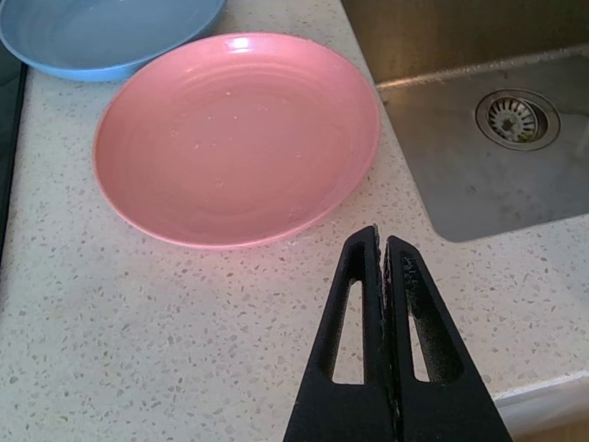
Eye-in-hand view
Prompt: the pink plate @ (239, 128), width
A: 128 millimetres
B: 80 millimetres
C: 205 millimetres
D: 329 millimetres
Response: C

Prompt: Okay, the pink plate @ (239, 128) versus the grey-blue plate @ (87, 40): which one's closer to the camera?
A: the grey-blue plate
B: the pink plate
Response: B

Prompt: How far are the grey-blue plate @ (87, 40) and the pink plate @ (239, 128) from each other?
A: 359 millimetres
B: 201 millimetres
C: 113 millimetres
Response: B

